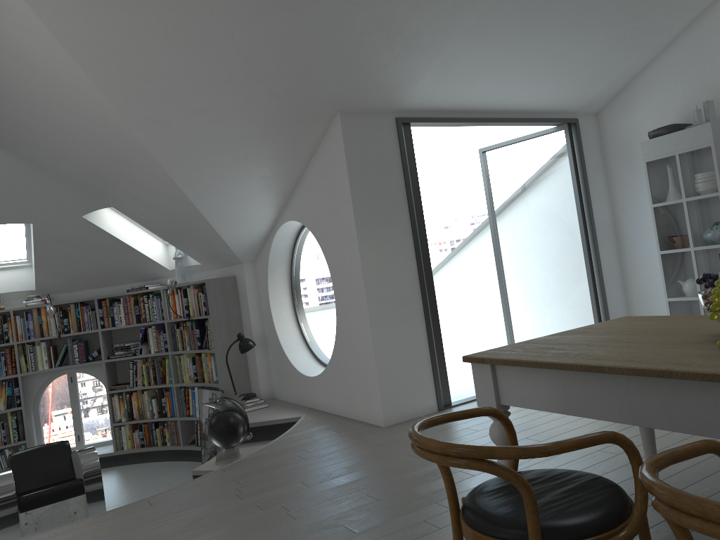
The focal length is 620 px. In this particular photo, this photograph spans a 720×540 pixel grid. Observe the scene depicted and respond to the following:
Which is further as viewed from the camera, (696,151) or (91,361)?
(696,151)

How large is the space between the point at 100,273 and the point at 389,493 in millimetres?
5578

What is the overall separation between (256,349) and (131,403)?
2057mm

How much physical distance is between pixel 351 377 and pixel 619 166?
343 centimetres

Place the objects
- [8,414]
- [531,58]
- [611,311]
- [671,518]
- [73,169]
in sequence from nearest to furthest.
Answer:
[671,518] < [531,58] < [73,169] < [611,311] < [8,414]

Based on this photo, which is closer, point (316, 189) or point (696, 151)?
point (316, 189)

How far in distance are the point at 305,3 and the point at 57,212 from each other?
426 cm

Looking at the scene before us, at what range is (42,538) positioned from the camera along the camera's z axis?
3.40 metres

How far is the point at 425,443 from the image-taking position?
1.61m

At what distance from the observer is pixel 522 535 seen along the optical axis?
158 cm

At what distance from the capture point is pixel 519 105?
569cm

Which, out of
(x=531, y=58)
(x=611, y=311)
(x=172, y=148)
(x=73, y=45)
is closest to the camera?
(x=73, y=45)

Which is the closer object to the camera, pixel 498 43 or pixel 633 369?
pixel 633 369

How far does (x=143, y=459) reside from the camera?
747cm

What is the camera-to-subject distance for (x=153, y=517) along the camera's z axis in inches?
137

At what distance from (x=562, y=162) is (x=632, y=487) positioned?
2503cm

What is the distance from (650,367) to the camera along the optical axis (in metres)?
1.78

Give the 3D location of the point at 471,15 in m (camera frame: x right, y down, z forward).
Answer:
(0.78, -1.65, 4.37)

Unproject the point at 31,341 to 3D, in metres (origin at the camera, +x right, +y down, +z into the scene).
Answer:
(-3.89, 1.07, 7.39)

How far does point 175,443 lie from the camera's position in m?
7.41

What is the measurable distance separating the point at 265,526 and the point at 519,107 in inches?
167

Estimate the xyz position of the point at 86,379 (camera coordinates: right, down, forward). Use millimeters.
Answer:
(-12981, 6084, 29619)

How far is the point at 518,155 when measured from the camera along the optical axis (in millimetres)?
37476
